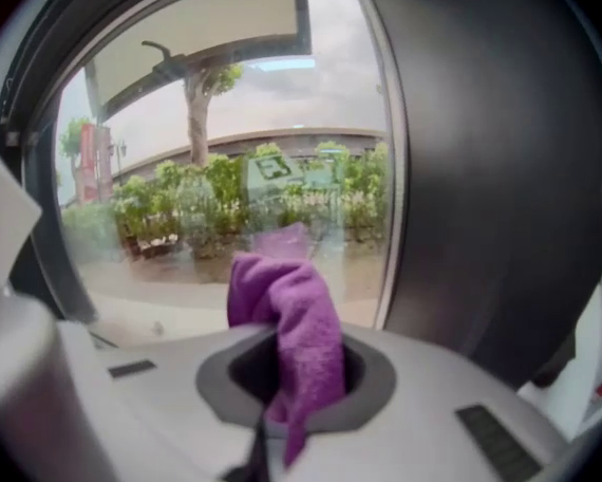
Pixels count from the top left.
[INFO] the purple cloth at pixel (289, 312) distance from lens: 8 centimetres.
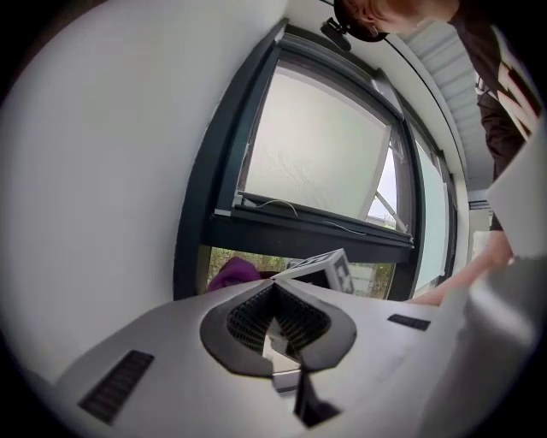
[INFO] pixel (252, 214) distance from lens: 25 centimetres.
